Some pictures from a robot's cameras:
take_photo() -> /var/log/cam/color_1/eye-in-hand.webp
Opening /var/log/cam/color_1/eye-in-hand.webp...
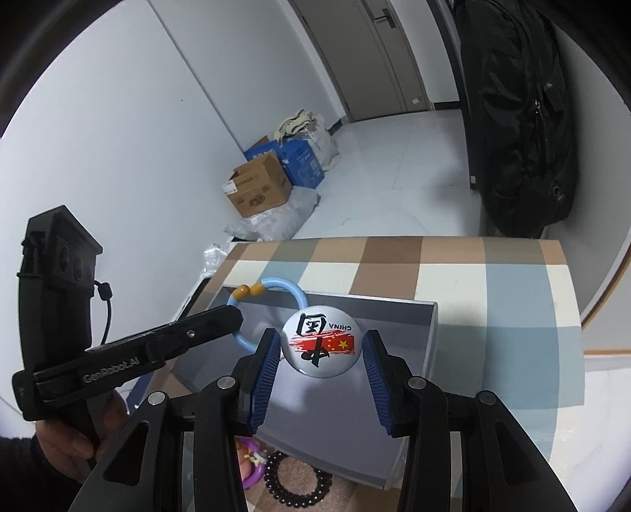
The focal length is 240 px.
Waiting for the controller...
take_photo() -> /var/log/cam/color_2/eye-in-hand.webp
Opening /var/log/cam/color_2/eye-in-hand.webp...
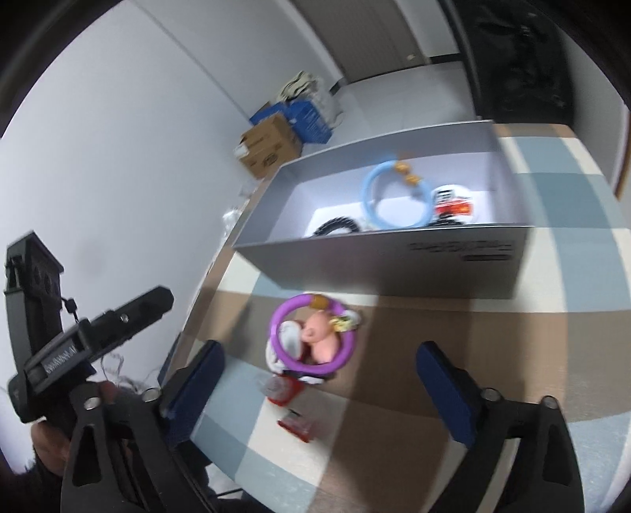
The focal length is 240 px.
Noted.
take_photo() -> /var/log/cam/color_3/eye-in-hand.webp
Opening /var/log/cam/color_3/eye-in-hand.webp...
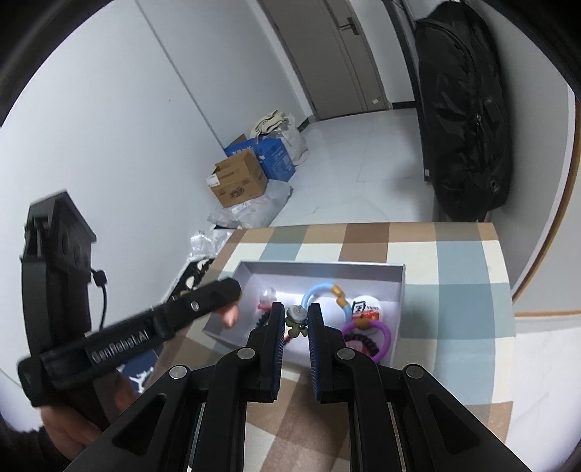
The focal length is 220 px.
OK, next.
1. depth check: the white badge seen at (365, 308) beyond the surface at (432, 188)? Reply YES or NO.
NO
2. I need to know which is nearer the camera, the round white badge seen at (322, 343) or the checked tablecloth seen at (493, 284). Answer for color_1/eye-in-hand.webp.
the round white badge
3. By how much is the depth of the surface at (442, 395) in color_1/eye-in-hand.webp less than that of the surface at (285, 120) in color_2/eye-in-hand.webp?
963 mm
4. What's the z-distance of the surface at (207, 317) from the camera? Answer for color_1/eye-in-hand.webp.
138 mm
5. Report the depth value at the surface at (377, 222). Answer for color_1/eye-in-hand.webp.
962 mm
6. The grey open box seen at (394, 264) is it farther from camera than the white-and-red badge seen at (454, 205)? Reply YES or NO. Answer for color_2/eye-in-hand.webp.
NO
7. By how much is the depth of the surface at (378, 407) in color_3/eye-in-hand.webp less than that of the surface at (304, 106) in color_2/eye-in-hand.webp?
1043 mm
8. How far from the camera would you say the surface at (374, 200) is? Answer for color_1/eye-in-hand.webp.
1066 mm
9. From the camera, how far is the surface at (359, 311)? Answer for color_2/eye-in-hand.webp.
161 mm
